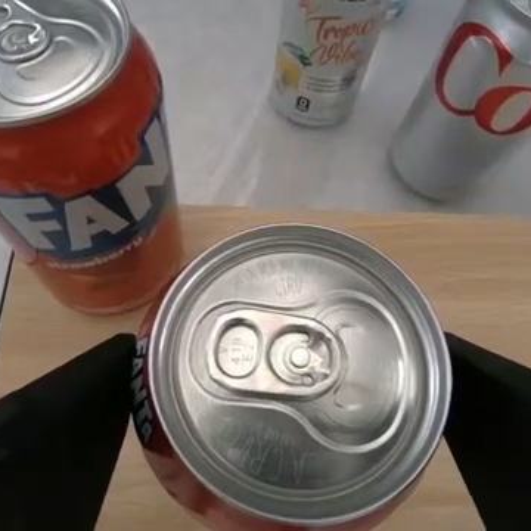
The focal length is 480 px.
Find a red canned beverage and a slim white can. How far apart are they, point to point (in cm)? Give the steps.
Red canned beverage: at (291, 368), depth ≈ 8.5 cm
Slim white can: at (331, 28), depth ≈ 24.6 cm
Offset across the image ≈ 14.9 cm
Depth offset = 24.6 - 8.5 = 16.1 cm
Total distance = √(offset across the image² + depth offset²) = √(14.9² + 16.1²) = 21.9 cm
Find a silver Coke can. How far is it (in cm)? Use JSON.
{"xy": [527, 46], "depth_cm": 19.6}
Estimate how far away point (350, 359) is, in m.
0.09
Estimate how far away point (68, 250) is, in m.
0.15
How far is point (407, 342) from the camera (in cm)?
8.7
